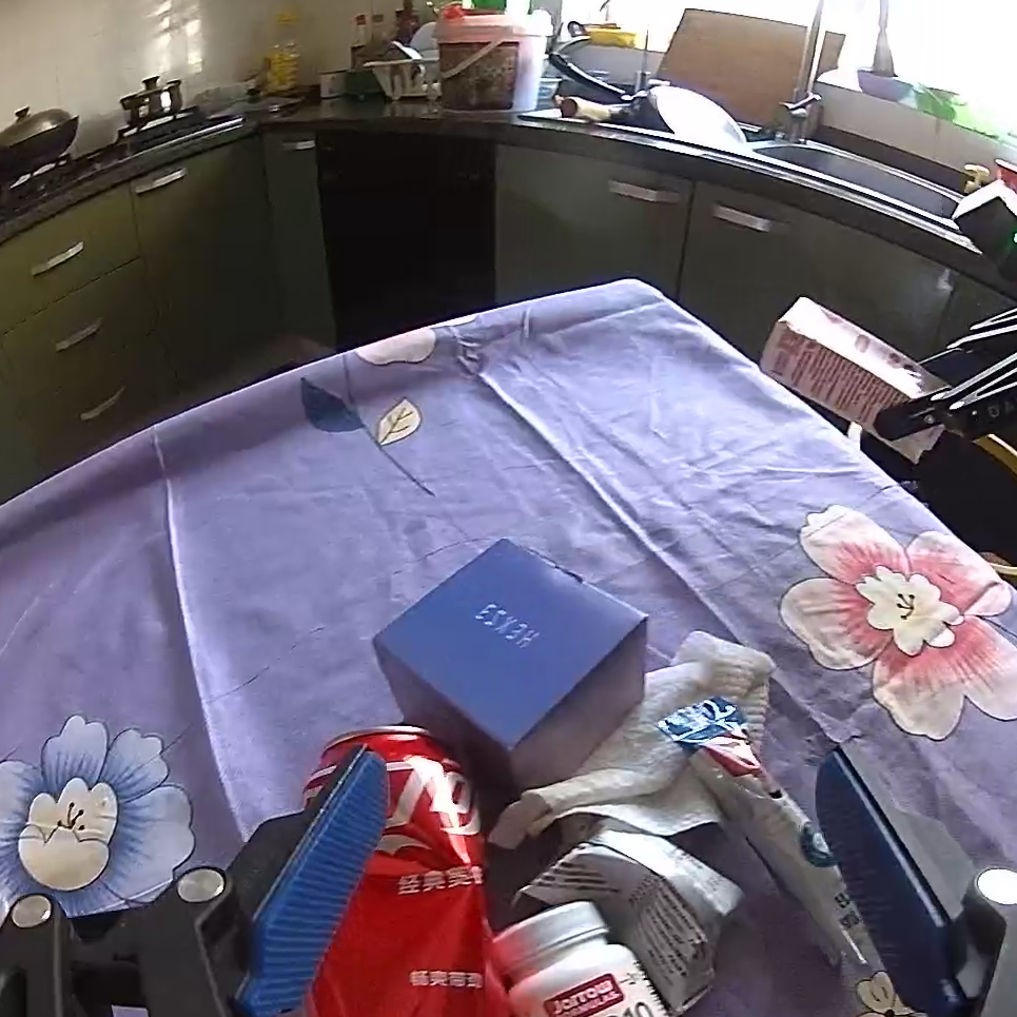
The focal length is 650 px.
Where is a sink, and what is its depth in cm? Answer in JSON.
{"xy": [849, 162], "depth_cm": 96.4}
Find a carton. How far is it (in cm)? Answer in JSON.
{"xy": [828, 363], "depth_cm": 33.2}
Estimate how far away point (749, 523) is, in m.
0.375
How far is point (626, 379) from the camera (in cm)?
46.6
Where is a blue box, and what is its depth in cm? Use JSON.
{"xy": [512, 658], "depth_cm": 23.0}
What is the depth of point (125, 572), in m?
0.309
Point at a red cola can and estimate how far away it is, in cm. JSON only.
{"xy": [407, 911], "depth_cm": 17.1}
